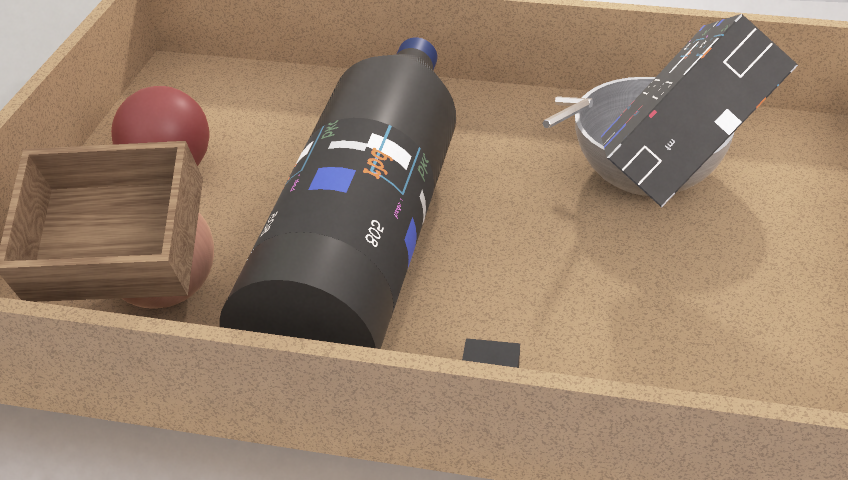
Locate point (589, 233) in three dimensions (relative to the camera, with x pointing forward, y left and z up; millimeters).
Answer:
(744, -110, 4)

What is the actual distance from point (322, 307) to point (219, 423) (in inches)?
3.53

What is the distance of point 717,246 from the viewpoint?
0.73 metres

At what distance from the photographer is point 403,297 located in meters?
0.70

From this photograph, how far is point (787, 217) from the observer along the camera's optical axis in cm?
75.4

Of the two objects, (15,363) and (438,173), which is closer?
(15,363)

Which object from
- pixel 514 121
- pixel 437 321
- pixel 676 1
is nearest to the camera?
pixel 437 321

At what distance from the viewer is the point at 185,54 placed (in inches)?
36.90

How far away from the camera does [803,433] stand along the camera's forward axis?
20.62 inches

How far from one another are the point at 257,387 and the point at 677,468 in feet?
0.71

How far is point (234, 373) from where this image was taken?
1.906ft

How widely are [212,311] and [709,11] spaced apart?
42.4 cm

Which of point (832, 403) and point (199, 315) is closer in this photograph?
point (832, 403)

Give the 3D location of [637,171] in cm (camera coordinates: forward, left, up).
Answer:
(55.5, -10.5, 3.4)

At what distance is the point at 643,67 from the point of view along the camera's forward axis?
859mm

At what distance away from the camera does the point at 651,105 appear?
0.57 metres

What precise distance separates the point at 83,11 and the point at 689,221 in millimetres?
578
